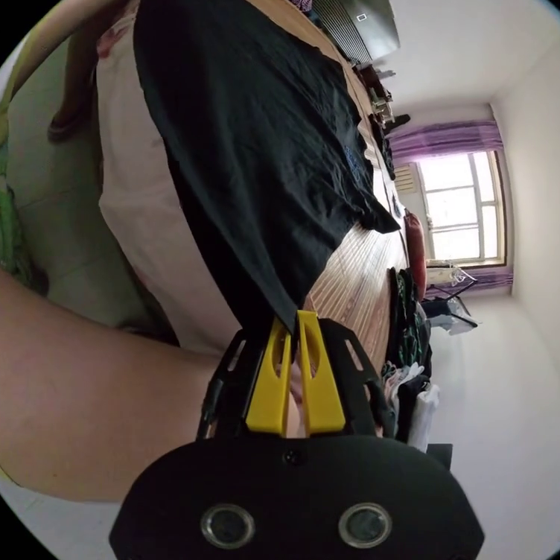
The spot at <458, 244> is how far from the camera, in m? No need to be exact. 4.26 m
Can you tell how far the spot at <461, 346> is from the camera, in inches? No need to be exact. 126 in
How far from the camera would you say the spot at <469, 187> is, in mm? 3508 mm
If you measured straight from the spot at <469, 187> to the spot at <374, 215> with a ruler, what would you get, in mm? 5584 mm
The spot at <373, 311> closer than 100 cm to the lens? Yes
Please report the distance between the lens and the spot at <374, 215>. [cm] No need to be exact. 63 cm
